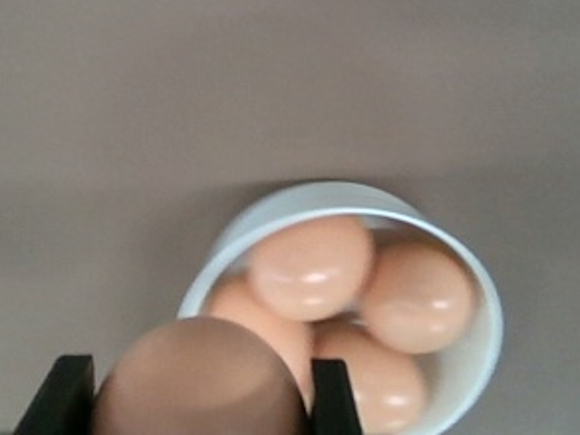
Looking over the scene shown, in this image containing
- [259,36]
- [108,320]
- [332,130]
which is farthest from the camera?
[108,320]

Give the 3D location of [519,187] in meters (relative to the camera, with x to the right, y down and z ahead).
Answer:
(0.092, -0.013, 0.315)

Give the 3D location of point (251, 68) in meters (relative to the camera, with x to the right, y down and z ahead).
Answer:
(-0.014, -0.055, 0.281)

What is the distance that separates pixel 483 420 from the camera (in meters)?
0.372

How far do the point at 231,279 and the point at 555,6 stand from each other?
158 mm

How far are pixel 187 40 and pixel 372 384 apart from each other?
0.142m

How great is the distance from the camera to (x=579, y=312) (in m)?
0.347

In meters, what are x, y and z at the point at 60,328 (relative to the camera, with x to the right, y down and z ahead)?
(-0.098, 0.047, 0.330)

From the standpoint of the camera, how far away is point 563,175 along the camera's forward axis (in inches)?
12.37

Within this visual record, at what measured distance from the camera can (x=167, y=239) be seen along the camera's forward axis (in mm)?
313

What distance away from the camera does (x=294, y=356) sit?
0.287 meters

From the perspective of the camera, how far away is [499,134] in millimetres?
303

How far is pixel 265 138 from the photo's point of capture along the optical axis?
29.5 cm

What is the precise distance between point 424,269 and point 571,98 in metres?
0.090

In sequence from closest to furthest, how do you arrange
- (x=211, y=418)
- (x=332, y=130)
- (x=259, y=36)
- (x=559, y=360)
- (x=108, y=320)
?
(x=211, y=418) < (x=259, y=36) < (x=332, y=130) < (x=108, y=320) < (x=559, y=360)

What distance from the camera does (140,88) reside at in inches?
11.09

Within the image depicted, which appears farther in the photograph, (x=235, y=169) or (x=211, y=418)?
(x=235, y=169)

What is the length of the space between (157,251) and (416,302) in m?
0.105

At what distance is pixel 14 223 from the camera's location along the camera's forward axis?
0.304m

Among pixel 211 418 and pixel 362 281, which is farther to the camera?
pixel 362 281

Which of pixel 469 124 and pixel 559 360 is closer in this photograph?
pixel 469 124
